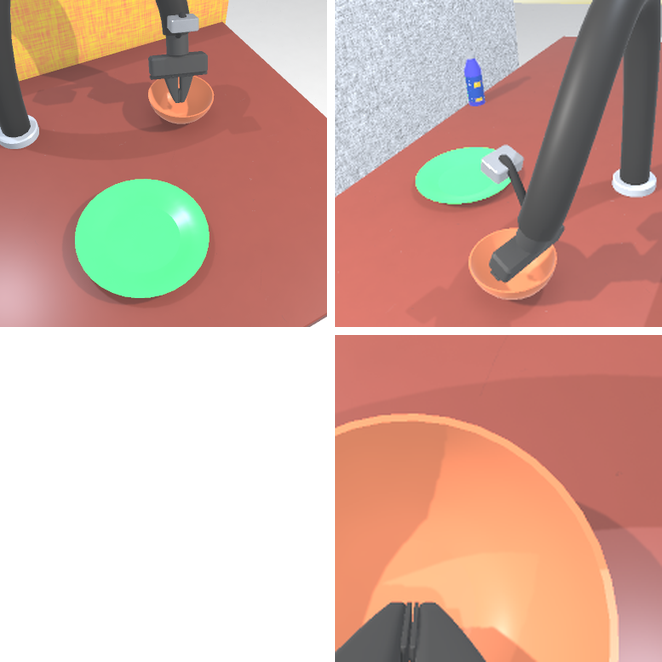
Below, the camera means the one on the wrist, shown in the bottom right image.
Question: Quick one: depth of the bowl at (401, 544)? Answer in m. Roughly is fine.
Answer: 0.21 meters

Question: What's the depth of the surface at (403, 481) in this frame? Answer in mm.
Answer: 201 millimeters

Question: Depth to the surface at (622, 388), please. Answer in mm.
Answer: 248 millimeters

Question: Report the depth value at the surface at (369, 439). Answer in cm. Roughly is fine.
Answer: 18 centimeters

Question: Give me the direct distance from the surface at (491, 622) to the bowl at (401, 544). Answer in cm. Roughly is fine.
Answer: 5 centimeters

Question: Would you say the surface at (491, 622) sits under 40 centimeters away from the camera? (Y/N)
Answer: Y

